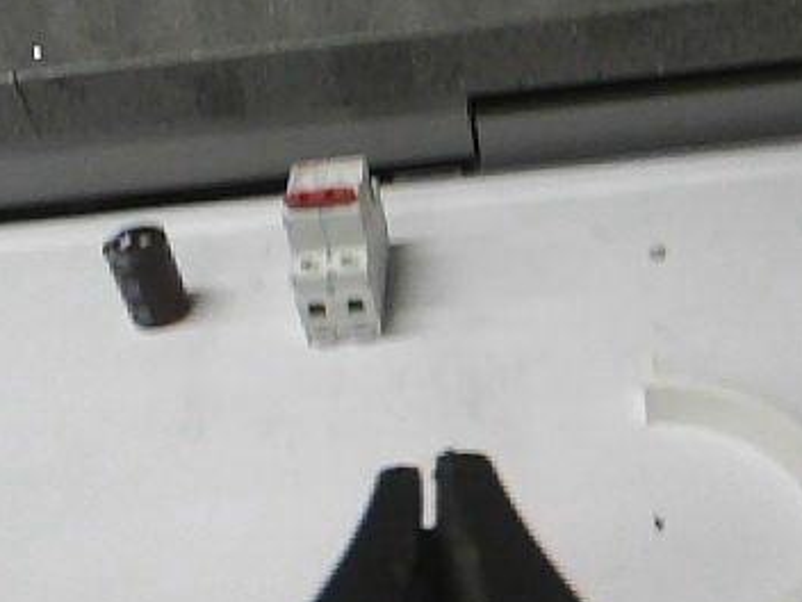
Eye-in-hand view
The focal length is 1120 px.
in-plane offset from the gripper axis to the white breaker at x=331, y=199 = 4.6 cm left, 8.3 cm down
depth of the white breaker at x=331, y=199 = 48.7 cm
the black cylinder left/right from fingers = 13.7 cm left
